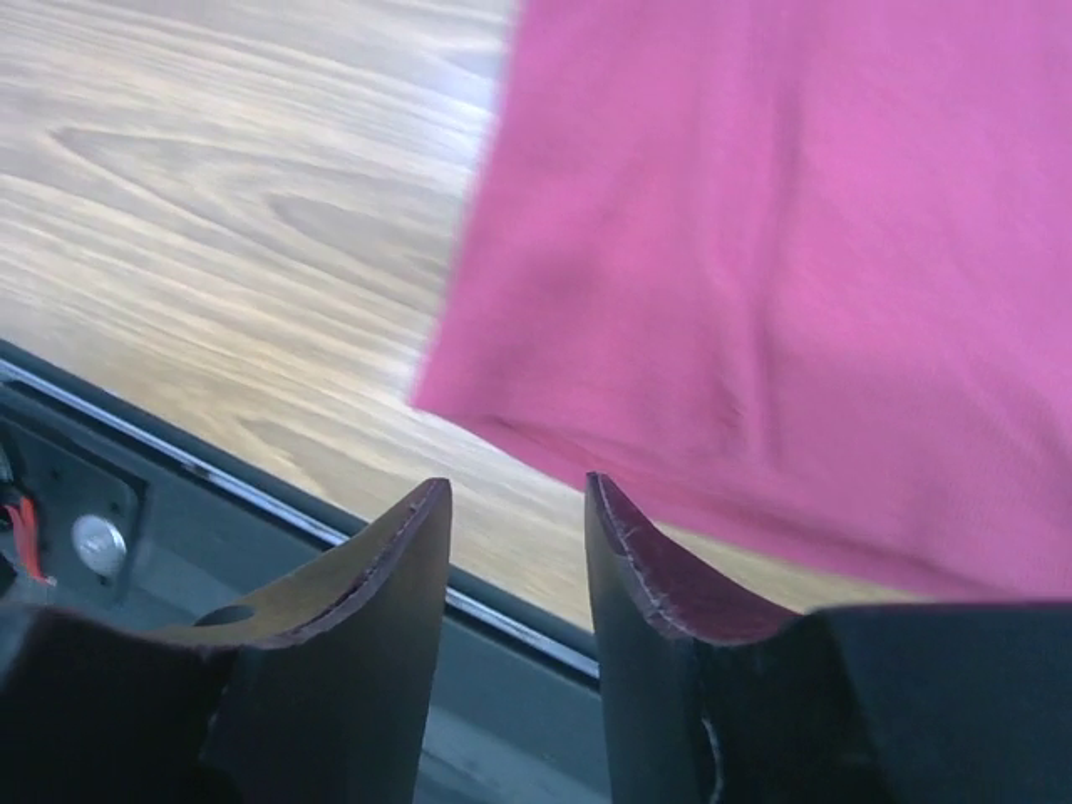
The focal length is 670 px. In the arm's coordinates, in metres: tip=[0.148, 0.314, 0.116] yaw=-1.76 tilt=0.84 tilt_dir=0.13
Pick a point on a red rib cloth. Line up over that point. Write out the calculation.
Red rib cloth: at (761, 288)
Spot straight below the gripper: (610, 438)
Offset right in the image ≈ 0.049 m
Offset up in the image ≈ 0.050 m
Image right, in the arm's axes = (cos(yaw), sin(yaw)) = (cos(-1.76), sin(-1.76)) = (-0.188, -0.982)
Image up, in the arm's axes = (-sin(yaw), cos(yaw)) = (0.982, -0.188)
Move = offset right * image right + offset up * image up = 0.049 * (-0.188, -0.982) + 0.050 * (0.982, -0.188) = (0.040, -0.058) m
Target = tip + move = (0.148, 0.314) + (0.040, -0.058) = (0.188, 0.256) m
Length of the move = sqrt(0.040^2 + (-0.058)^2) = 0.070 m
Lined up before the move (within 0.02 m)? 0.070 >= 0.02, so no
